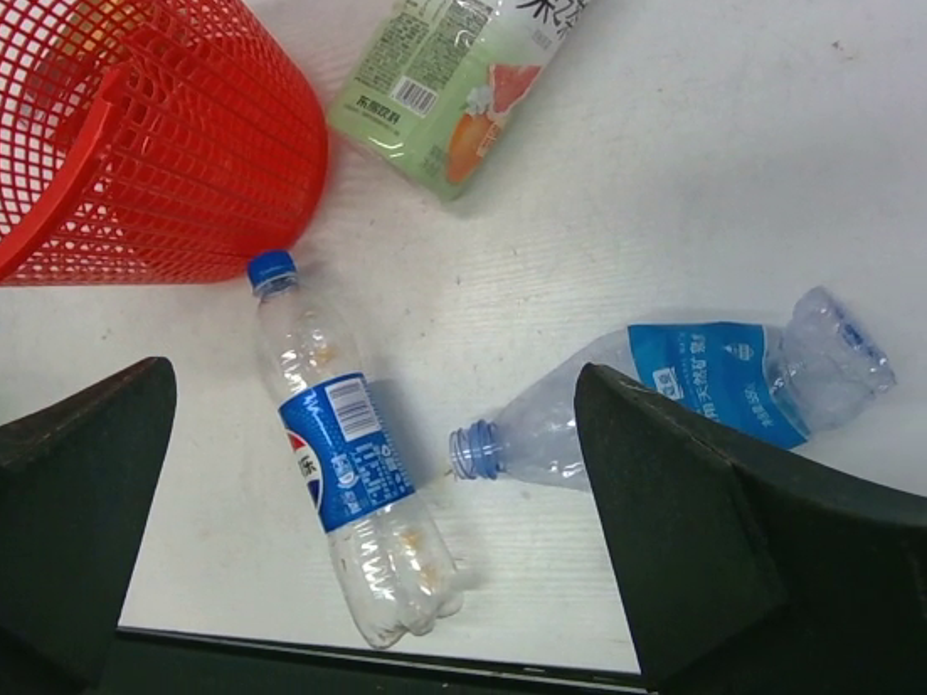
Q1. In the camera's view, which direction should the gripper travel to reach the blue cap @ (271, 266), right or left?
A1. left

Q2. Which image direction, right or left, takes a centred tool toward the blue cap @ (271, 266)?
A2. left

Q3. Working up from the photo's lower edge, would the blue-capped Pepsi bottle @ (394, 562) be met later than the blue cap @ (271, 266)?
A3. no

